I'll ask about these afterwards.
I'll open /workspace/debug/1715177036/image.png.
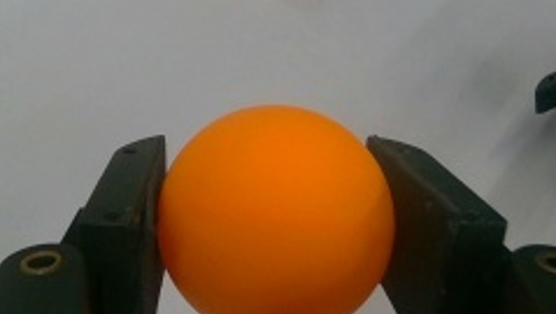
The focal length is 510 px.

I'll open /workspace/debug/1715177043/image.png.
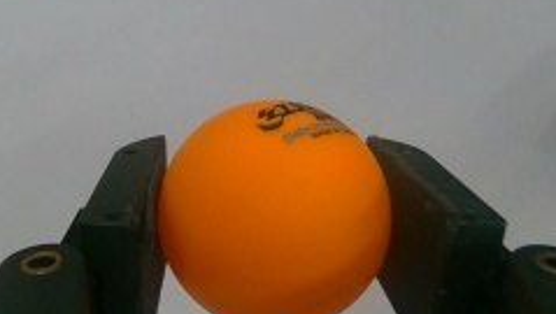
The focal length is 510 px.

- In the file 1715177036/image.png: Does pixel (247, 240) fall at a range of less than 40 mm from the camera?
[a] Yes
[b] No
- [b] No
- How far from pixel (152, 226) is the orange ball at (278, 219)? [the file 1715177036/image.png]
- 22 mm
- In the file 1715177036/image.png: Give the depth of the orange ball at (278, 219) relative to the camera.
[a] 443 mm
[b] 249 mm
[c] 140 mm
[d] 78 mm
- [d] 78 mm
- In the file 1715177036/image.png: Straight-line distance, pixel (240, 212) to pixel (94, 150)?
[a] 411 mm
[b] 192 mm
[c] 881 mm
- [b] 192 mm
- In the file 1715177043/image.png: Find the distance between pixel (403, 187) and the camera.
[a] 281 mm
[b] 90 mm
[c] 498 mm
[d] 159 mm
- [b] 90 mm
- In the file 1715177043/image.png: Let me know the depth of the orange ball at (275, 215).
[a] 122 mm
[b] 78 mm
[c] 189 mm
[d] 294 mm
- [b] 78 mm
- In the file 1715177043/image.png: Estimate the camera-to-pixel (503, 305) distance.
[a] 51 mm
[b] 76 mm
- [b] 76 mm
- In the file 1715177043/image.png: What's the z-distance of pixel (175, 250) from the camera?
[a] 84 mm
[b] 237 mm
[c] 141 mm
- [a] 84 mm
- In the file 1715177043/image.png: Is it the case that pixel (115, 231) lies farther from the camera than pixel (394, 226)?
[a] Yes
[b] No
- [b] No
